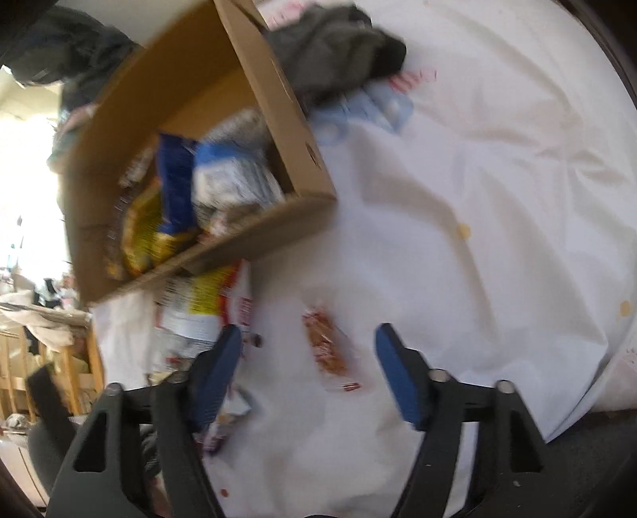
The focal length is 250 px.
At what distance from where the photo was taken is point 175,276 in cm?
17.7

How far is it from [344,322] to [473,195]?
0.121 m

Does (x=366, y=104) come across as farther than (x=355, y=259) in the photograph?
Yes

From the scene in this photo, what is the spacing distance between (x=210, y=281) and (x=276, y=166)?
0.098m

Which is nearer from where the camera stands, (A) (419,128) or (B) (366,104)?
(A) (419,128)

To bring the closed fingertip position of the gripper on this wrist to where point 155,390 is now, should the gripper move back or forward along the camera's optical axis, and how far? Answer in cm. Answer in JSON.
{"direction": "back", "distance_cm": 6.4}

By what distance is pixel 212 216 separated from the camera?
0.171 metres

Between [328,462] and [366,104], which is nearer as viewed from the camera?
[328,462]

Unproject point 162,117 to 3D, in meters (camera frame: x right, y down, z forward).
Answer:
(-0.167, -0.169, 0.207)

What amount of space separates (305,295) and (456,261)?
10.5 cm

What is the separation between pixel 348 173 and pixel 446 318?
0.417 feet

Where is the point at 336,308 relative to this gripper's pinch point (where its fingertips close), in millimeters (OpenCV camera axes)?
(17, -8, 34)

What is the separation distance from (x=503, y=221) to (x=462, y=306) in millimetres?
61

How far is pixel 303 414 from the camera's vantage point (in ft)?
0.505

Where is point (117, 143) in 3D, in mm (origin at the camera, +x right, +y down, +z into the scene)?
(-228, -146, 199)

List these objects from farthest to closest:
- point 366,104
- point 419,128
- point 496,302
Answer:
point 366,104
point 419,128
point 496,302

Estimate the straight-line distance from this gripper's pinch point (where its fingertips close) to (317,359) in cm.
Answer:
3.8

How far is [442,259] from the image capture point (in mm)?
137

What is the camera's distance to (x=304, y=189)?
0.330 feet

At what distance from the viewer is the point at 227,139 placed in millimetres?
149

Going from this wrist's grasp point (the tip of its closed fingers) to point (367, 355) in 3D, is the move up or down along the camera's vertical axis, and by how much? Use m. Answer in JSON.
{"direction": "down", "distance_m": 0.021}

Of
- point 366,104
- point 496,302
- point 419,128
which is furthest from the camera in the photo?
point 366,104

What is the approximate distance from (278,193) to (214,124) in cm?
12.7

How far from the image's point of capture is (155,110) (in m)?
0.186

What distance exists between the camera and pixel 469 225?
5.01 inches

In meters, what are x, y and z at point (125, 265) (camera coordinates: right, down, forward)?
(-0.183, 0.001, 0.196)

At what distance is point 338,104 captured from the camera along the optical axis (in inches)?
8.00
